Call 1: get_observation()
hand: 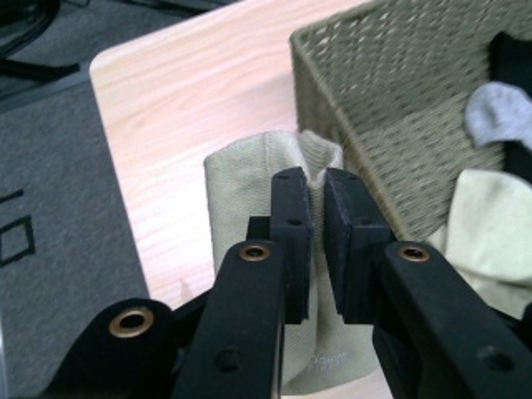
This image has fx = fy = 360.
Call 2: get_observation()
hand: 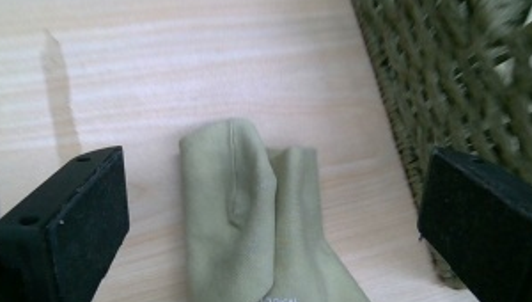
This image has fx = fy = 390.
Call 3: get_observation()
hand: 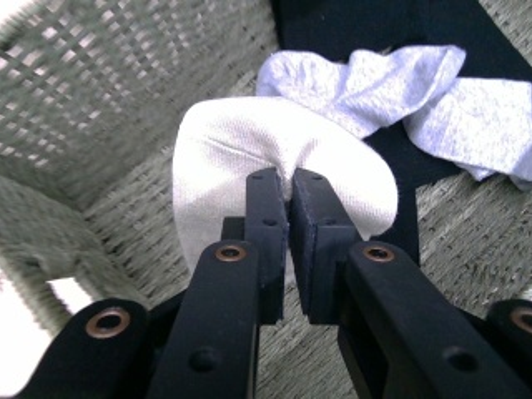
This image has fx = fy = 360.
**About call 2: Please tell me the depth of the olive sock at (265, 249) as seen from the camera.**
From where the picture was taken, the olive sock at (265, 249) is about 0.152 m away.

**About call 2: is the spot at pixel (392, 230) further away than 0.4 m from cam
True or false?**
False.

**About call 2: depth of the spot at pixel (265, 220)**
The camera sees the spot at pixel (265, 220) at a depth of 0.156 m.

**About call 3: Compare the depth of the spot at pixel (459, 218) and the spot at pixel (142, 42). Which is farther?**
Ranking the spot at pixel (459, 218) and the spot at pixel (142, 42) by depth, the farther comes out as the spot at pixel (459, 218).

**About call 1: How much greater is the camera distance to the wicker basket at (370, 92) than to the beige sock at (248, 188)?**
Subtracting the depth of the beige sock at (248, 188) from that of the wicker basket at (370, 92) gives 0.232 m.

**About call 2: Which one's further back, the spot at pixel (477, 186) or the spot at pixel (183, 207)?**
Checking the spot at pixel (477, 186) against the spot at pixel (183, 207), the farther from the camera turns out to be the spot at pixel (183, 207).

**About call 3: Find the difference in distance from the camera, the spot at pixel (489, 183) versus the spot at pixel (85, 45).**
The spot at pixel (489, 183) sits deeper in the scene than the spot at pixel (85, 45), by 0.069 m.

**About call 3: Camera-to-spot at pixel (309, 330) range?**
The scene depth at the spot at pixel (309, 330) is 0.249 m.

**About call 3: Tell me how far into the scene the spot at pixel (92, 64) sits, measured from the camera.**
The distance from the camera to the spot at pixel (92, 64) is 0.205 m.

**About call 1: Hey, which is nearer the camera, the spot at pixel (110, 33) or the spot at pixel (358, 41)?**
Comparing how far the spot at pixel (110, 33) and the spot at pixel (358, 41) are from the camera, the nearer is the spot at pixel (358, 41).

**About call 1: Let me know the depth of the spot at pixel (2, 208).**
The spot at pixel (2, 208) appears at a camera distance of 1.092 m.

